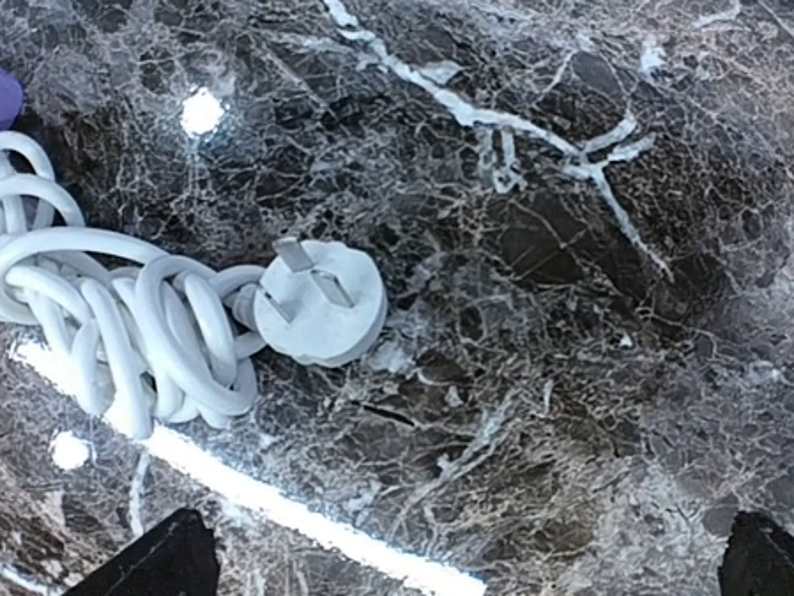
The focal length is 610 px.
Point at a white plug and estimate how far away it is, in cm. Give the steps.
Position in the image: (319, 299)
Edges: (298, 362), (344, 245)
Size in pixels = sqrt((344 - 298)^2 + (362 - 245)^2) = 126 px
Physical size ≈ 3.3 cm
Depth = focal length * physical size / size in pixels = 610 * 3.3 / 126 = 16.0 cm
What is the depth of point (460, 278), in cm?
19.5
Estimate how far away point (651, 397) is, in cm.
19.6
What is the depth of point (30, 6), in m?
0.193
